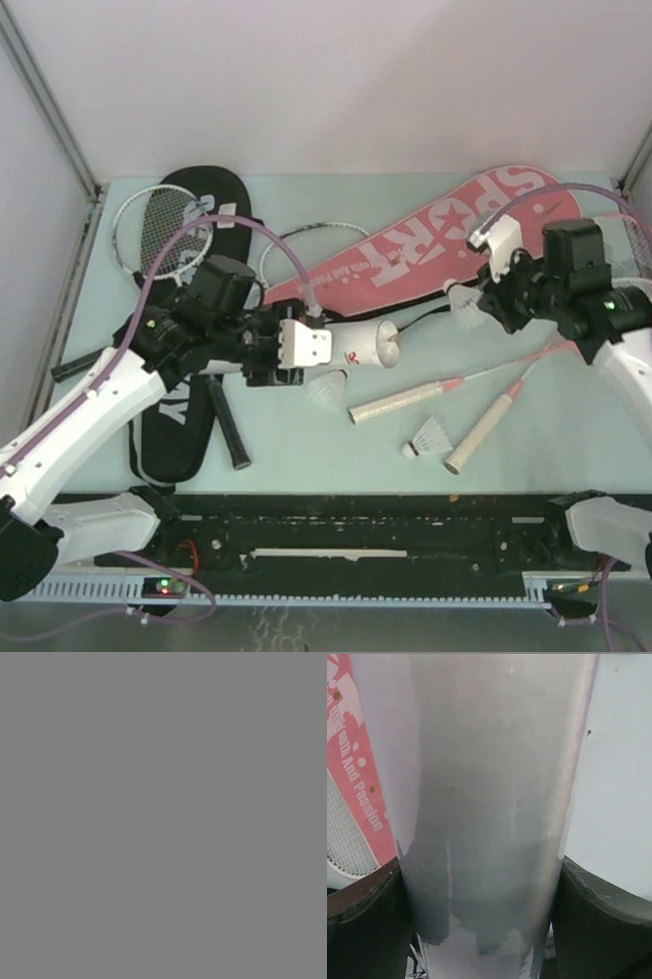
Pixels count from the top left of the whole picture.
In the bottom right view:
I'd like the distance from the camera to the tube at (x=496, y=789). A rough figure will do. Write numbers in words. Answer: Sixty-six millimetres.
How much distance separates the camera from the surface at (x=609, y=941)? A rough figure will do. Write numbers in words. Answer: Seventy millimetres.
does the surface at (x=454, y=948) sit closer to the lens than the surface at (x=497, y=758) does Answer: Nope.
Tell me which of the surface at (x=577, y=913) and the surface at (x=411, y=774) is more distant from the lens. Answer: The surface at (x=577, y=913).
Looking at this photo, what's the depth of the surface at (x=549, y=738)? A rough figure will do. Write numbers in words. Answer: Sixty-two millimetres.
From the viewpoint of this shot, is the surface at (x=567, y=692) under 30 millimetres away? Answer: Nope.
